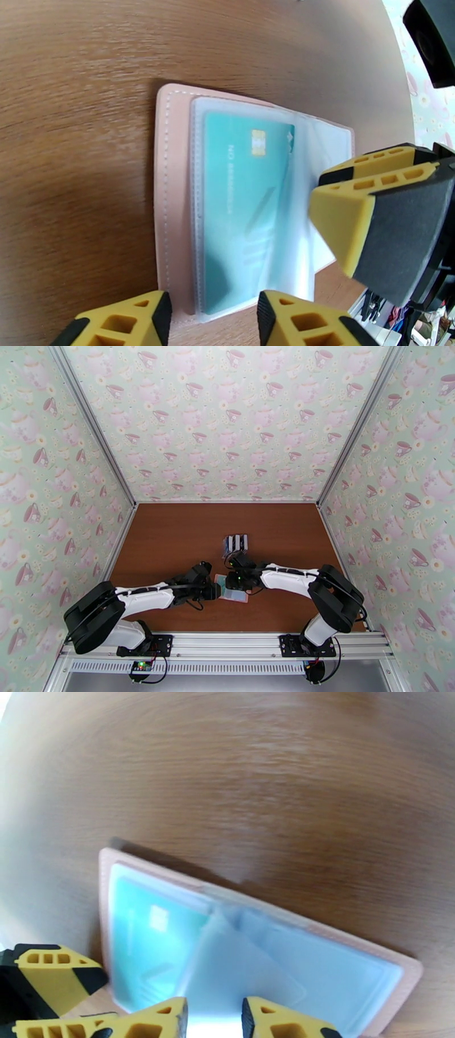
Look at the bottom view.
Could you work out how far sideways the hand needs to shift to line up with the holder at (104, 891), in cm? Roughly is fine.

Left: 7 centimetres.

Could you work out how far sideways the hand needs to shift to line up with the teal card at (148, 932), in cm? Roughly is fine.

Left: 4 centimetres.

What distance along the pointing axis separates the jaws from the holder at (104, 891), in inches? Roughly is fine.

2 inches.

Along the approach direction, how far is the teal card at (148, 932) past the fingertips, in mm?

30 millimetres.

